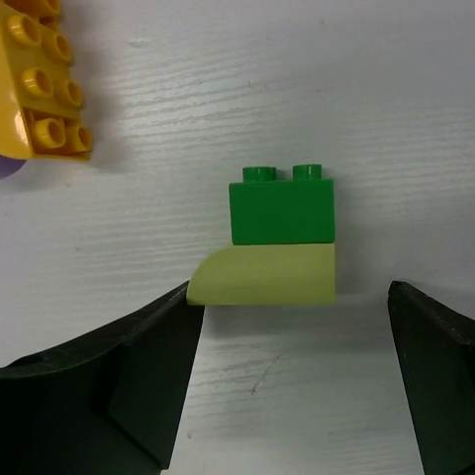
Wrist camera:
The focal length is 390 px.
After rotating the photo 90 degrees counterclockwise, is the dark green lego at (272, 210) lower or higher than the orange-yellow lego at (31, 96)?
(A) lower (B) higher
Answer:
B
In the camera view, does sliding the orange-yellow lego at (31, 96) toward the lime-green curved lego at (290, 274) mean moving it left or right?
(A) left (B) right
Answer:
B
